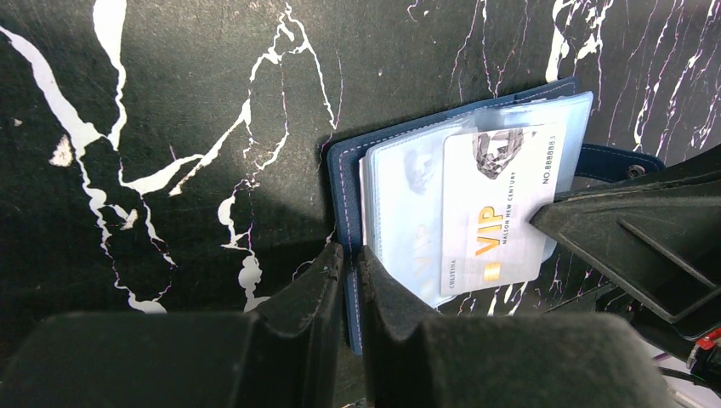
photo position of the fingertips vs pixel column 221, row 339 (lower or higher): higher
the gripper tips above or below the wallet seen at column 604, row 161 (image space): below
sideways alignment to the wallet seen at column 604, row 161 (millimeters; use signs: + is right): 150
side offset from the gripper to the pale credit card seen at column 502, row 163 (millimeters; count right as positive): 68
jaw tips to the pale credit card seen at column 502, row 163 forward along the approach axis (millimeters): 37
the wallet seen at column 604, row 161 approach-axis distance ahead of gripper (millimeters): 76
